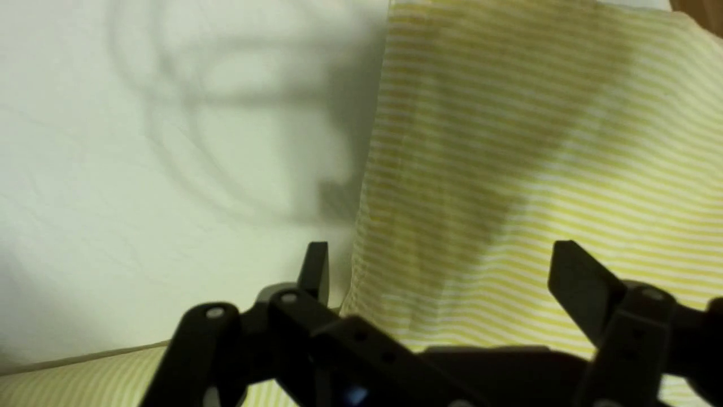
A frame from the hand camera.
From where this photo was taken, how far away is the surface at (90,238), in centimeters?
30.5
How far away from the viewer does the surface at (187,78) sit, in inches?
10.8
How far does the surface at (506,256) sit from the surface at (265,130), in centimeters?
18.9
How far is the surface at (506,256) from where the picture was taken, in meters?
0.284
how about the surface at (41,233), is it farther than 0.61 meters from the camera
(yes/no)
No
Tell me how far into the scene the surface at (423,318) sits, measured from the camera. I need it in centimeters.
29.5
